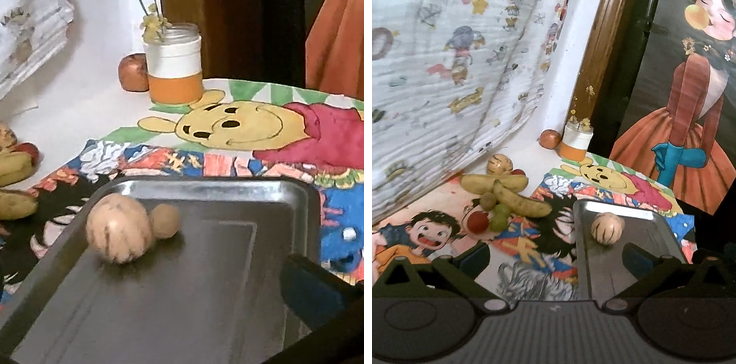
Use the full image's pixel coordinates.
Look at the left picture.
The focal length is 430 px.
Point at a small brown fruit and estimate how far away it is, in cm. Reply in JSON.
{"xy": [165, 219], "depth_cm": 33.2}
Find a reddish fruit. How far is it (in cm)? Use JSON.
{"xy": [133, 71], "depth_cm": 65.0}
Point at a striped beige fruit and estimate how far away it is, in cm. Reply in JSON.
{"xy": [119, 227], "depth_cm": 30.5}
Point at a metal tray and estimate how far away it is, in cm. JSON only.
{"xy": [227, 263], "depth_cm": 30.2}
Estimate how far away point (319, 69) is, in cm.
75.6
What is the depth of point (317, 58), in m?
0.749
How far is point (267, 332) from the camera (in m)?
0.237
